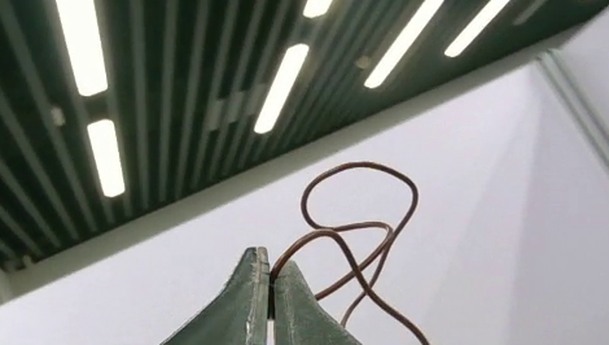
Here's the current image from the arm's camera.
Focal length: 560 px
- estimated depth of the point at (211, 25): 9 feet
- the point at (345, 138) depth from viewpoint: 16 feet
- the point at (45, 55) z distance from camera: 7 feet
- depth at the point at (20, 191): 10 feet
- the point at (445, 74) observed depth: 16 feet
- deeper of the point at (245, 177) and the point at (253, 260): the point at (245, 177)
